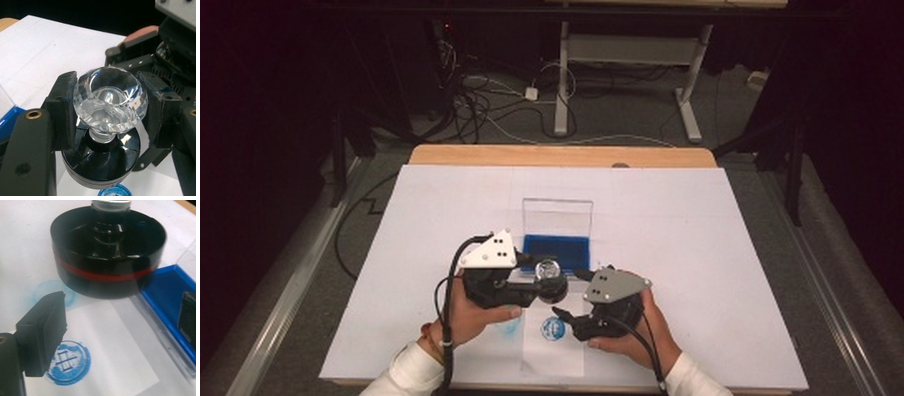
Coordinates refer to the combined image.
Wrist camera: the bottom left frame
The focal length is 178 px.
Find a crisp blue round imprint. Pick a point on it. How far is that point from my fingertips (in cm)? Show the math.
Where the fingertips would meet: at (122, 308), depth ~ 11.2 cm
Crisp blue round imprint: at (69, 362), depth ~ 16.4 cm
Ahead = object depth - fingertip depth = 16.4 - 11.2 = 5.2 cm
Right of the fingertips ~ -4.4 cm
Down from the fingertips ~ 5.3 cm
Straight-line distance = sqrt(ahead**2 + right**2 + down**2) = sqrt(5.2**2 + (-4.4)**2 + 5.3**2) = 8.6 cm
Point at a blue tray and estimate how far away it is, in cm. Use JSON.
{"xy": [171, 306], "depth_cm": 20.8}
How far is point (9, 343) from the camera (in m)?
0.06
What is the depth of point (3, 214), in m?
0.31
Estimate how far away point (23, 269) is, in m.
0.23
